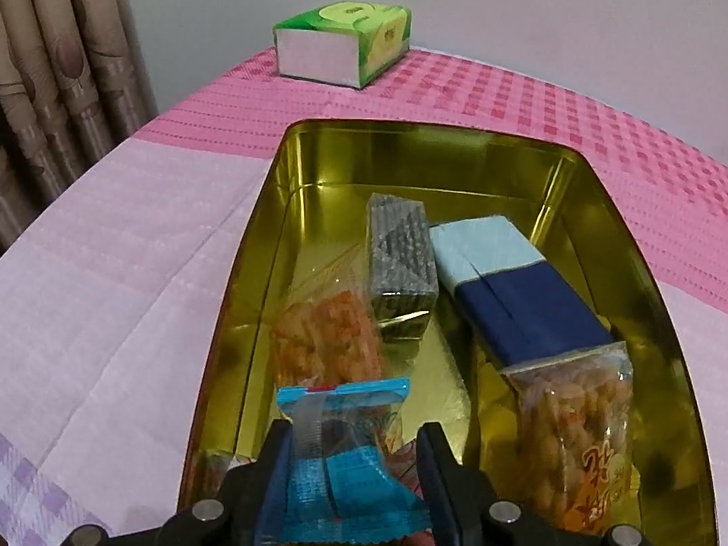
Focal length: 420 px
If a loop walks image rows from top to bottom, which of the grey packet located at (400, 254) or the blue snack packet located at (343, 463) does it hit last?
the blue snack packet

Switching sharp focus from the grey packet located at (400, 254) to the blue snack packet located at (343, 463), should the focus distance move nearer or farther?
nearer

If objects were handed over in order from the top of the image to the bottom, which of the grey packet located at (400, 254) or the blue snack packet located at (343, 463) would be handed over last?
the blue snack packet

